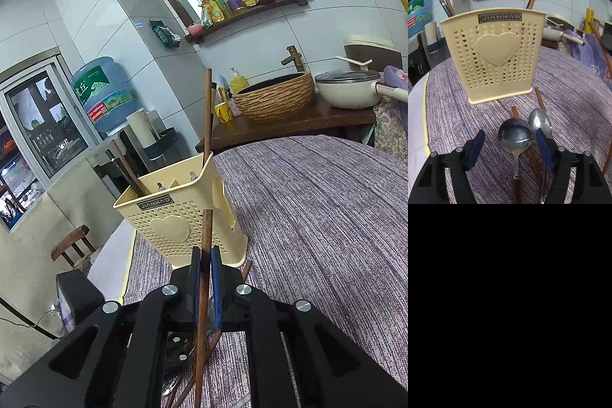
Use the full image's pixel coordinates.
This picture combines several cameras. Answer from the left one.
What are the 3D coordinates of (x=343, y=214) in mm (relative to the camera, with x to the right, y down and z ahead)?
(213, 16, 237)

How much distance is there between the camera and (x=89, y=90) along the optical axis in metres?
0.662

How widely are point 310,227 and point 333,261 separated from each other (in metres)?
0.070

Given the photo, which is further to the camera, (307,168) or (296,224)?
(307,168)

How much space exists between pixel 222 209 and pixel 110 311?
0.186 metres

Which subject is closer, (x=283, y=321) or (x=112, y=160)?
(x=283, y=321)

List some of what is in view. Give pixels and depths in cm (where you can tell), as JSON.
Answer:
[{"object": "wooden chair", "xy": [70, 244], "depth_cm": 72.2}, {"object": "water dispenser", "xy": [103, 94]}, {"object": "brown chopstick", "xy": [205, 244]}, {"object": "woven basket", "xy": [276, 94], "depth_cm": 57.6}]

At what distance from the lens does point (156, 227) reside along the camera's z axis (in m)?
0.248

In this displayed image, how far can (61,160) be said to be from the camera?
84.5 cm

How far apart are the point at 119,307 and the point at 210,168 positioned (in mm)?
173

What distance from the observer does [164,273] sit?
1.056 ft

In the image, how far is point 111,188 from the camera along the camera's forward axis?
1.028 metres

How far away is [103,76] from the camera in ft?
2.149

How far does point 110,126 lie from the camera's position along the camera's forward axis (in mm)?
814

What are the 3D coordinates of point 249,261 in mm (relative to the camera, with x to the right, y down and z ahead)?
(65, 82, 261)

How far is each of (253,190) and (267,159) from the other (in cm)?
13.2

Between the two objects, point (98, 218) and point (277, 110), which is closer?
point (277, 110)

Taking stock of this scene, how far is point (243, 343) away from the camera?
0.175 m
